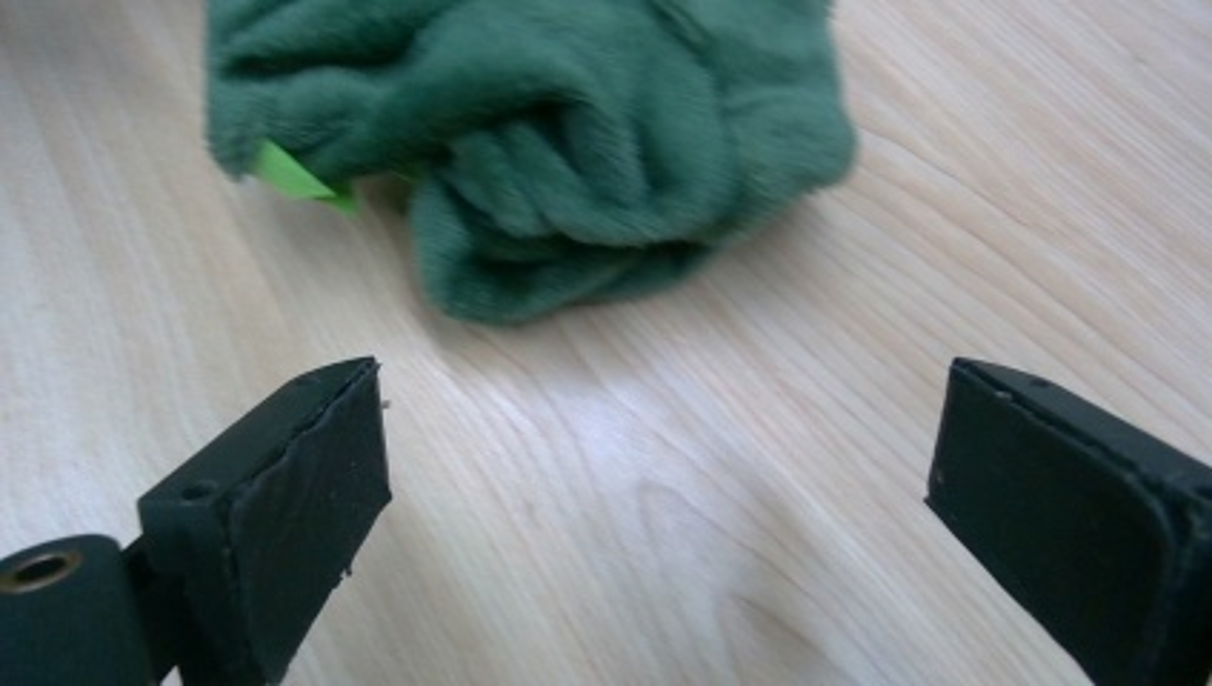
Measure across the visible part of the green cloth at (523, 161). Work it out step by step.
True span ≈ 13.5 cm
Edges: (218, 161), (847, 161)
Apparent span = 847 − 218 = 629 px
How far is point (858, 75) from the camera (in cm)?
19.5
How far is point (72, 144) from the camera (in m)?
0.176
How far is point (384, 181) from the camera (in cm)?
17.3
